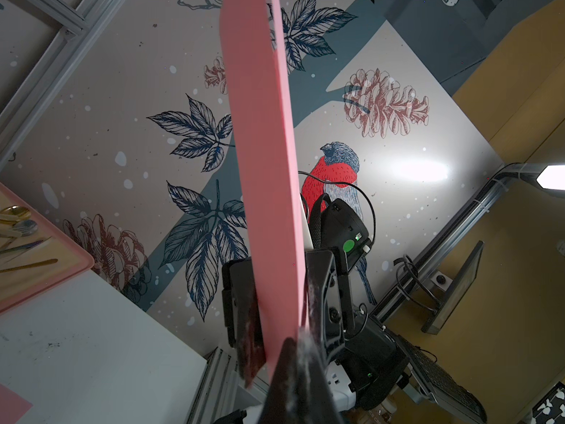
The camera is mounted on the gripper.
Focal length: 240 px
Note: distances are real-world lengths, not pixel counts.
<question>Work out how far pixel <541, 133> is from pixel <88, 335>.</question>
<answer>1.320 m</answer>
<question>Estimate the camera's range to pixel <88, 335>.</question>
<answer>0.512 m</answer>
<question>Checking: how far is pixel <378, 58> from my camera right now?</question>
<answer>0.609 m</answer>
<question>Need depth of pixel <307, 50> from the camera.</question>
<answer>0.606 m</answer>
